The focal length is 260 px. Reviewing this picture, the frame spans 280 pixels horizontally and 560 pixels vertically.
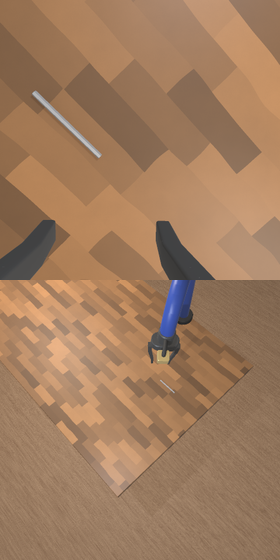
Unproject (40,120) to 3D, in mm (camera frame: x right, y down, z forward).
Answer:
(-91, -18, 232)

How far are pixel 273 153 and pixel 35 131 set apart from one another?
235 millimetres

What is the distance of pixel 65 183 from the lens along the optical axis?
244 mm

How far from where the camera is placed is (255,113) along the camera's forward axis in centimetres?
25.7

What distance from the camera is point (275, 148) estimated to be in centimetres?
26.5

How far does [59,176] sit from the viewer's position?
0.242m

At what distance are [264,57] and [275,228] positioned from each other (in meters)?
0.179

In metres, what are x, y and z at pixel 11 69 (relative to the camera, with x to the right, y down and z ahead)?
(-0.113, -0.062, 0.222)

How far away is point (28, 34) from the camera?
0.219 m

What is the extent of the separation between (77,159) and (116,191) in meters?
0.050

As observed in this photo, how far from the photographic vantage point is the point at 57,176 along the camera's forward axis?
242mm

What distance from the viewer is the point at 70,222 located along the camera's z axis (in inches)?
9.88

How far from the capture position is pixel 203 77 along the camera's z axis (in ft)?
0.802

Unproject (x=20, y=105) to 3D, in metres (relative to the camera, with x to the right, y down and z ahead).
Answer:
(-0.108, -0.031, 0.228)

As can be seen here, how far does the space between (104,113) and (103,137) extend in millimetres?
23

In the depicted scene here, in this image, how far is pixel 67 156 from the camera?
0.240m
